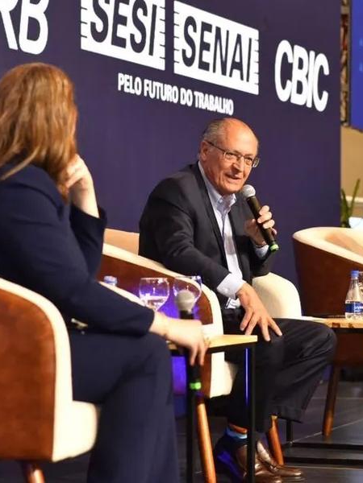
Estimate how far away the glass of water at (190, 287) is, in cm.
329.9
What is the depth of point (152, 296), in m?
3.158
